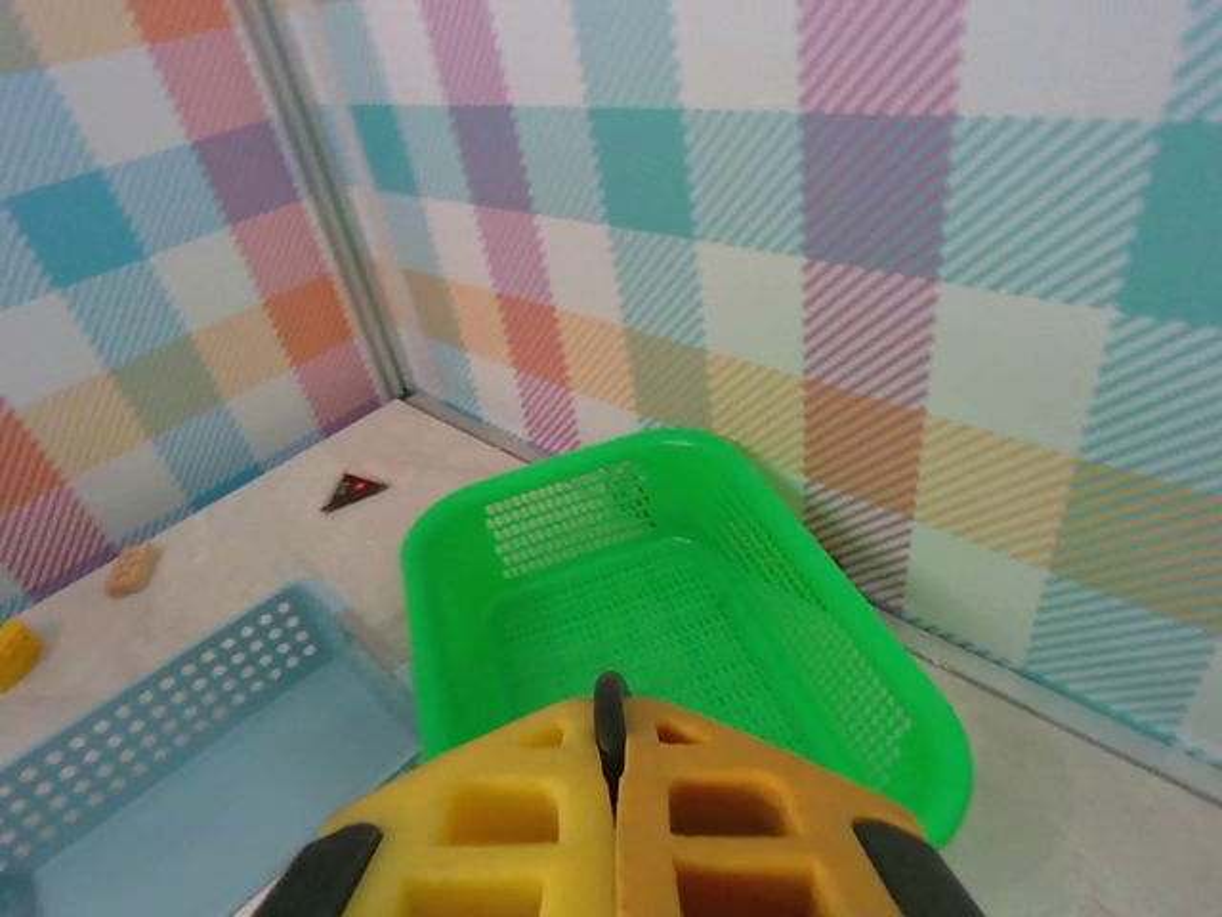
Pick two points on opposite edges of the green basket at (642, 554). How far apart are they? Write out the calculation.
True size ≈ 33.6 cm
Edges: (403, 566), (908, 653)
Size in pixels = √((908 − 403)² + (653 − 566)²) = 512 px
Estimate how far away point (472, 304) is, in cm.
78.9
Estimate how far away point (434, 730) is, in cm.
41.9
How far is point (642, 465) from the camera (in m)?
0.616
